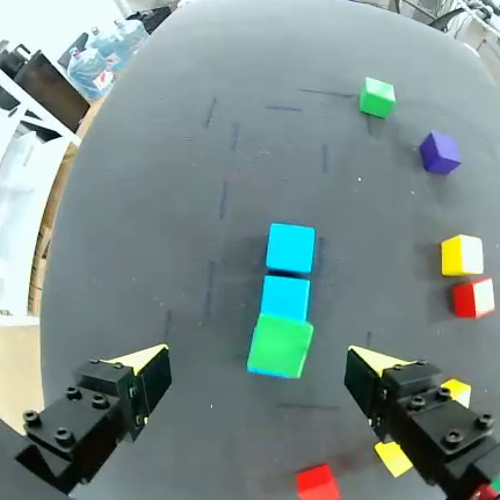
Q: Can you estimate how wide the blue cube located at column 290, row 244 actually is, in cm?
A: ~2.9 cm
Q: Identify whichever of the green cube located at column 281, row 341 and the yellow cube located at column 461, row 250 lies farther from the camera.
A: The yellow cube
Q: Hey, how wide's the green cube located at column 281, row 341, in cm?
A: ~3.0 cm
Q: Based on this photo, what's the distance between the yellow cube located at column 461, row 250 and the purple cube located at column 440, row 153, in cm?
A: ~8.9 cm
